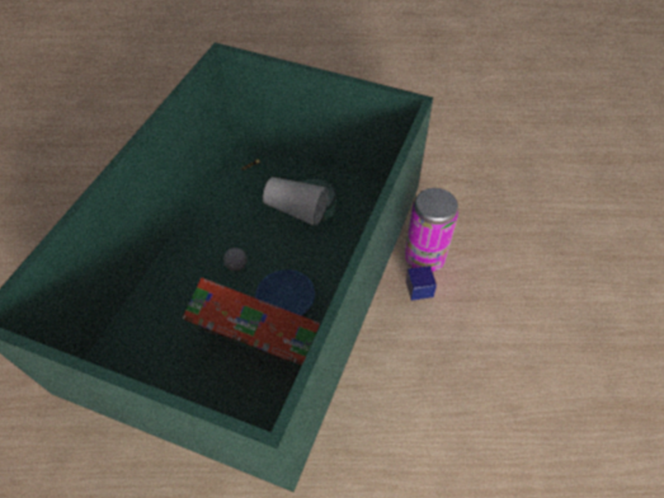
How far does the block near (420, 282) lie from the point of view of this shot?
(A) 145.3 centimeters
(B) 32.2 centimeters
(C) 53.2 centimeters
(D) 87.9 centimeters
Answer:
(D) 87.9 centimeters
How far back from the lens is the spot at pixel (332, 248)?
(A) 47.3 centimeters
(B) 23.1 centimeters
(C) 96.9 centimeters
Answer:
(C) 96.9 centimeters
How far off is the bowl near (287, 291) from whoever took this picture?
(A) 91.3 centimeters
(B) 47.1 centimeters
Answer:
(A) 91.3 centimeters
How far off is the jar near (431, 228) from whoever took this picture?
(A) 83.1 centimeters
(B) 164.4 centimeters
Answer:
(A) 83.1 centimeters
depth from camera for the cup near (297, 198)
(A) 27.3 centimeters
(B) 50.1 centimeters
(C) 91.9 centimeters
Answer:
(C) 91.9 centimeters
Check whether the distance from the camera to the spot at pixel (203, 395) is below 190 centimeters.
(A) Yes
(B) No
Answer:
(A) Yes
